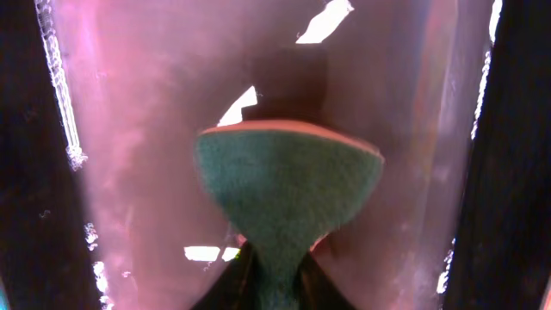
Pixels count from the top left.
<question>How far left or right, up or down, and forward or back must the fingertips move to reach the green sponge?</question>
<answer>0.01 m right, 0.03 m up and 0.00 m back</answer>
